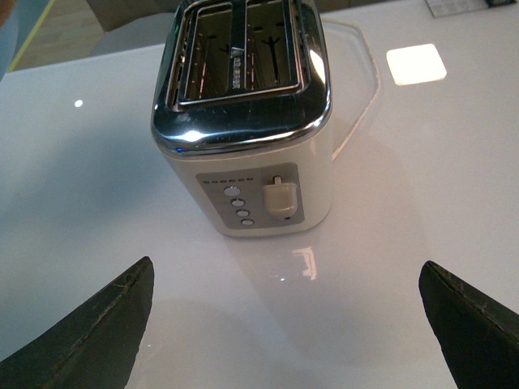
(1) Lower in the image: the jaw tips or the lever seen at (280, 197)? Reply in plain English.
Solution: The jaw tips are lower in the image.
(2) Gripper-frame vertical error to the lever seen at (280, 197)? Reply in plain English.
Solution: You'd move 6.2 cm down.
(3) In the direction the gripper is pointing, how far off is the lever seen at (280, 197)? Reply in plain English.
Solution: Roughly 15.3 cm ahead of the tips.
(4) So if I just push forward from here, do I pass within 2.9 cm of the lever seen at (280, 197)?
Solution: no
